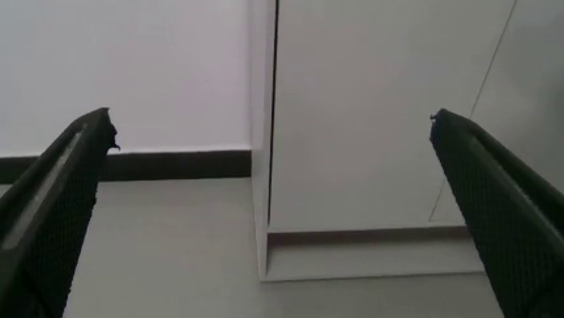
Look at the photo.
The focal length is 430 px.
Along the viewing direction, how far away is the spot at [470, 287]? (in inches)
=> 27.0 inches
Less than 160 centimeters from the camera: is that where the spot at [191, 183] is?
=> Yes
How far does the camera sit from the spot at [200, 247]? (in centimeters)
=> 68.0 centimeters
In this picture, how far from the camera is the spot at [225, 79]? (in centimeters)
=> 66.6 centimeters
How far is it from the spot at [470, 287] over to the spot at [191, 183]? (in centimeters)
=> 47.6 centimeters
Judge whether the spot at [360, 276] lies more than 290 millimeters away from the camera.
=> Yes
